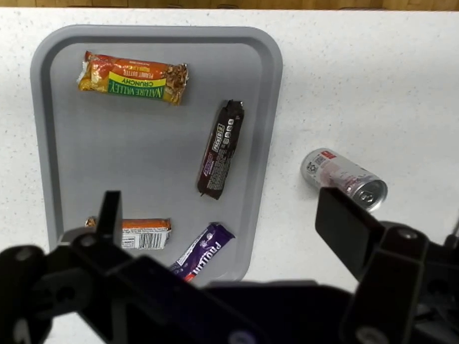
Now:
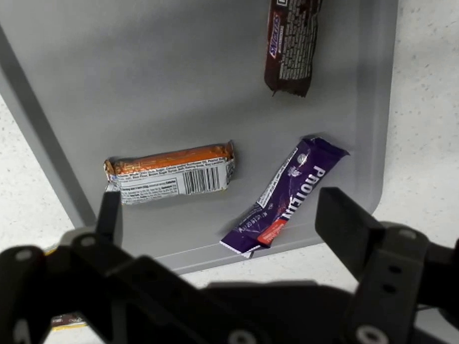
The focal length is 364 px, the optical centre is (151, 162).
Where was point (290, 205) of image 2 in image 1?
[199, 265]
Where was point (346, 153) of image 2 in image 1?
[233, 236]
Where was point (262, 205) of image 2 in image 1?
[180, 264]
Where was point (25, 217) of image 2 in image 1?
hidden
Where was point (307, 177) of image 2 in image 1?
[211, 248]
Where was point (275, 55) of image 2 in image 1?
[207, 174]
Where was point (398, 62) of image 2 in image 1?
[265, 189]
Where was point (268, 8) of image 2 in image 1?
[206, 149]
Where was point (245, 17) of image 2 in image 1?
[194, 150]
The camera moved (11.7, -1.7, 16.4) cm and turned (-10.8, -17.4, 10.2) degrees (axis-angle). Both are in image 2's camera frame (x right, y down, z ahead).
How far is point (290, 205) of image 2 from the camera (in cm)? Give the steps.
Match in image 1: (199, 265)
Lens distortion: small
With the camera's turn undone = (199, 265) rotated by (10.8, 17.4, -10.2) degrees = (329, 179)
Parallax in x = 329 - 290 = 39 px
Pixels from centre = 329 - 151 = 178 px
Depth = (focal length * move right - pixels from centre * move ahead) / parallax = (364 * 11.7 - 178 * 16.4) / 39 = (4258.8 - 2919.2) / 39 = 1339.6 / 39 = 34.3 cm
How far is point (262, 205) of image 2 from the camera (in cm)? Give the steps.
Match in image 1: (180, 264)
Lens distortion: small
With the camera's turn undone = (180, 264) rotated by (10.8, 17.4, -10.2) degrees = (307, 181)
Parallax in x = 307 - 262 = 45 px
Pixels from centre = 307 - 151 = 156 px
Depth = (focal length * move right - pixels from centre * move ahead) / parallax = (364 * 11.7 - 156 * 16.4) / 45 = (4258.8 - 2558.4) / 45 = 1700.4 / 45 = 37.8 cm
